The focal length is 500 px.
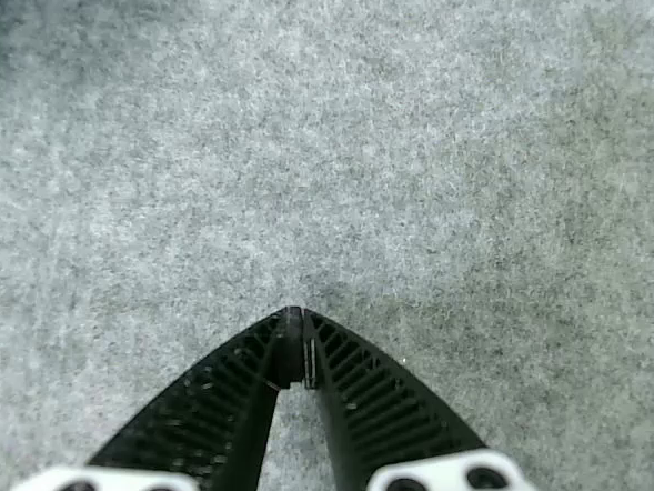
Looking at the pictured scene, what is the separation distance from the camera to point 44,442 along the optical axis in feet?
0.458

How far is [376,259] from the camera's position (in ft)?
0.469

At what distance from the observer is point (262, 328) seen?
120 mm

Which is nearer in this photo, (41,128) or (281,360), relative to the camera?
(281,360)

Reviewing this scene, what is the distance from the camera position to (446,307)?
5.52 inches

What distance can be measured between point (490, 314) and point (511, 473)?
6.8 cm

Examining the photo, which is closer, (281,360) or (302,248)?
(281,360)

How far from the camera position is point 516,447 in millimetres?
134

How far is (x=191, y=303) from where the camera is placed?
0.468 feet

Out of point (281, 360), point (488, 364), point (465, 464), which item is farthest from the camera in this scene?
point (488, 364)

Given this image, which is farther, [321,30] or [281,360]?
[321,30]

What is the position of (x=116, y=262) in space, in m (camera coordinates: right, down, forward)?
(-0.061, 0.005, 0.145)

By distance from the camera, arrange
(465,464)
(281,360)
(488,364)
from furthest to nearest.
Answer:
(488,364)
(281,360)
(465,464)

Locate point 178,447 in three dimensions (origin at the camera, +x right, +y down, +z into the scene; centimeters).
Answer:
(-2.4, 3.3, 8.3)

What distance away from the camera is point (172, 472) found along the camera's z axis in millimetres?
78

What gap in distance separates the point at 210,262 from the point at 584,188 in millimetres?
108

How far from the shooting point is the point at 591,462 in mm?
133

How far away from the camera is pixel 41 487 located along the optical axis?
7.0 cm

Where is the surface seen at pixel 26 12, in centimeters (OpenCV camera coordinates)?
(-9.4, -7.3, 15.6)

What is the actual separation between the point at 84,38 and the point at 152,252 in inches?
2.79

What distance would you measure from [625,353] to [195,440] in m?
0.114

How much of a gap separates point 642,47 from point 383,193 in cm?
8.7

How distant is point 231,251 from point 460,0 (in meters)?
0.101
